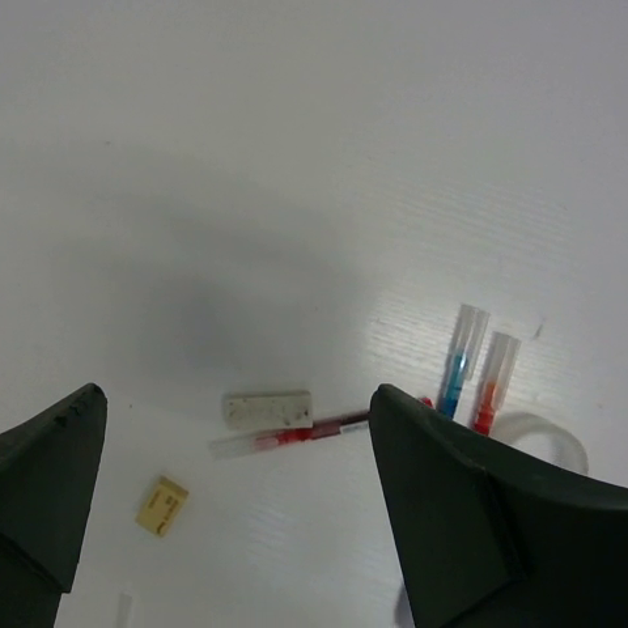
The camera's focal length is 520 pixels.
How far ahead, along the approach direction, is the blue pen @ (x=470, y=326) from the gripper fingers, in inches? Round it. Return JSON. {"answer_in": 5}
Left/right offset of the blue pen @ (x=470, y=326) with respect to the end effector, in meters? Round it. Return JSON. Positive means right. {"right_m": 0.14}
